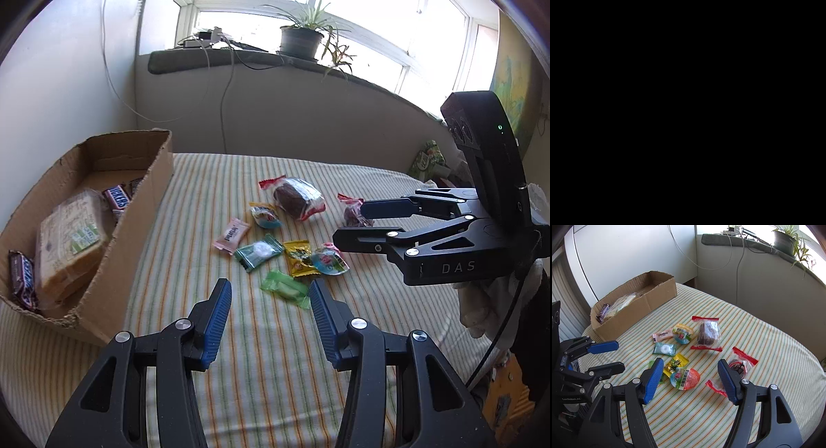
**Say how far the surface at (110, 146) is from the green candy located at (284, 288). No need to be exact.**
0.31 meters

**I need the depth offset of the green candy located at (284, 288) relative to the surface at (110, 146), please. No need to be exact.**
-0.05 meters

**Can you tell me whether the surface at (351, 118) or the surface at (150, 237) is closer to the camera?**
the surface at (150, 237)

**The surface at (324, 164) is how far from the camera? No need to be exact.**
0.36 meters

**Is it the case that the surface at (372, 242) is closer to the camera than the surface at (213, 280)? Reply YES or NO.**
YES

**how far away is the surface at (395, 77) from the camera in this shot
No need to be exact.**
1.13 meters

